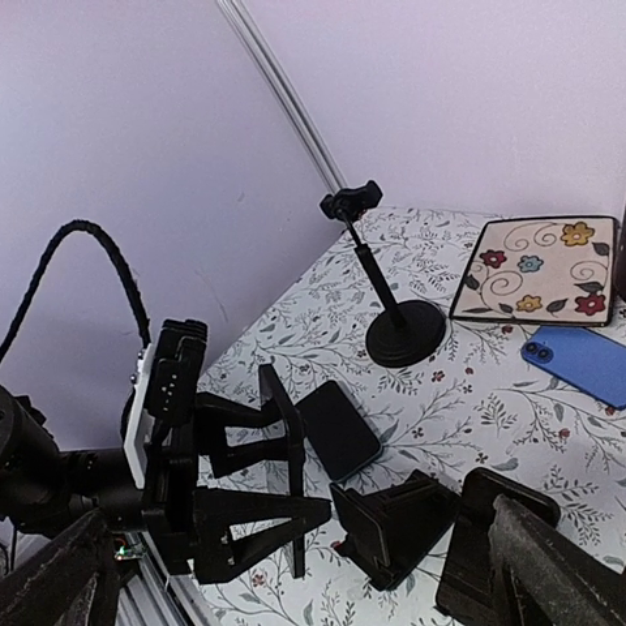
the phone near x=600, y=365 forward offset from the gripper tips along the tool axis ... 26.3 cm
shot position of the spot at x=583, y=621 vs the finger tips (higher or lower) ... lower
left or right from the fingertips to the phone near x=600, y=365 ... right
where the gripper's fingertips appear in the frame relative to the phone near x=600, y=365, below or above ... below
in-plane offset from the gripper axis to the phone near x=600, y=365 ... right: 31.8 cm / down: 13.0 cm
